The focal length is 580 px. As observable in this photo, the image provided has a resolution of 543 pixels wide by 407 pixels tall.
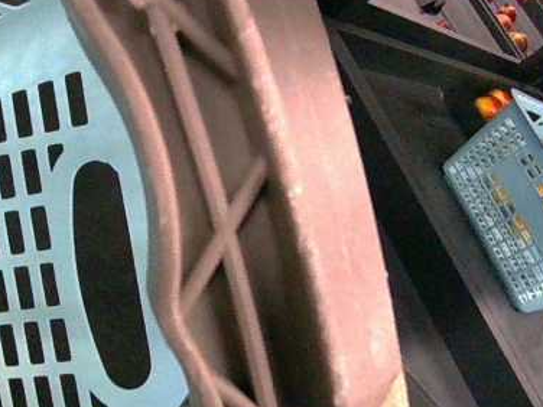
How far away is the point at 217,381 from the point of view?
0.064 m

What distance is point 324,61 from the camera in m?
0.073

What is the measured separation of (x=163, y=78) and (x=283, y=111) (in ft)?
0.047

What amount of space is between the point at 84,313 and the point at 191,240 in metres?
0.219

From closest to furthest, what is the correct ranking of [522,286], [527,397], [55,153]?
[55,153] → [527,397] → [522,286]

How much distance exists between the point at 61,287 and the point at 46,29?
4.68 inches

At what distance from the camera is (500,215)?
999 mm

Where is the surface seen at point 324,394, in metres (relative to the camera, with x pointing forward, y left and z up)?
(0.063, -0.006, -0.021)

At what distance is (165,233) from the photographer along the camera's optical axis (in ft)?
0.209

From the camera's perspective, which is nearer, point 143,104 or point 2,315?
point 143,104

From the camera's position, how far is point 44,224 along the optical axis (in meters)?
0.269

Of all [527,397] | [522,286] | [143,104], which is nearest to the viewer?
[143,104]

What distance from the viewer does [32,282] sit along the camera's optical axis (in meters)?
0.272

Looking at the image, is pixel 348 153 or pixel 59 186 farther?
pixel 59 186

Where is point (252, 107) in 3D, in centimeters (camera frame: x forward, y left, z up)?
(6.5, 0.2, 1.1)

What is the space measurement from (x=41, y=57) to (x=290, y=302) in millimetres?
233

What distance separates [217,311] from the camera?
0.067 m

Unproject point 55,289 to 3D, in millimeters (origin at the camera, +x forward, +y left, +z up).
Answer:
(269, 103, -41)

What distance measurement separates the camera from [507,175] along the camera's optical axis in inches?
39.31

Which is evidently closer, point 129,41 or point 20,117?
point 129,41

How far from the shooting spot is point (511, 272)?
3.208ft

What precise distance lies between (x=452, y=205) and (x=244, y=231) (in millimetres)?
1000
